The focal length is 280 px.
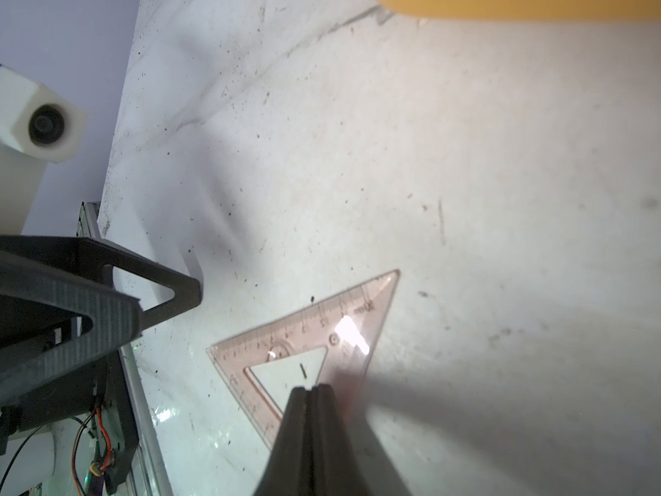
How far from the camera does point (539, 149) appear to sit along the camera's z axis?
0.068 m

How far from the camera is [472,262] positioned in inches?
2.96

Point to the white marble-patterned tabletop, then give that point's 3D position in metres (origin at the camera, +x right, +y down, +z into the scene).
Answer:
(518, 171), at (0.045, -0.017, 0.070)

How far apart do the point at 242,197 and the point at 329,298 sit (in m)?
0.073

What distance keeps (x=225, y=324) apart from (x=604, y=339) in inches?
5.63

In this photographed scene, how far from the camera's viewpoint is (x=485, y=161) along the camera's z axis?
0.244 feet

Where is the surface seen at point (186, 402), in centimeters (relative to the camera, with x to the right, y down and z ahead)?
(-9.1, 9.0, 17.0)

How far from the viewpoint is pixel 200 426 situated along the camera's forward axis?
157 millimetres

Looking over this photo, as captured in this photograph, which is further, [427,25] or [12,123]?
[12,123]

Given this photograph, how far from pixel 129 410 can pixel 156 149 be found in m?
0.216

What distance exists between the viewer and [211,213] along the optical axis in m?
0.163

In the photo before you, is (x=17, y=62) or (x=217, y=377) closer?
(x=217, y=377)

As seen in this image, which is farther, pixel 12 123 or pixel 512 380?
pixel 12 123

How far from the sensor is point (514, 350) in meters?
0.069

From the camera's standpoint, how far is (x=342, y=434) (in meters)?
0.072

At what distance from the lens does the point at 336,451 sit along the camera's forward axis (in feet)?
0.218

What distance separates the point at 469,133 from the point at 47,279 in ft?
0.494

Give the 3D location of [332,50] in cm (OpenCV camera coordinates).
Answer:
(0.0, -7.4, 11.0)
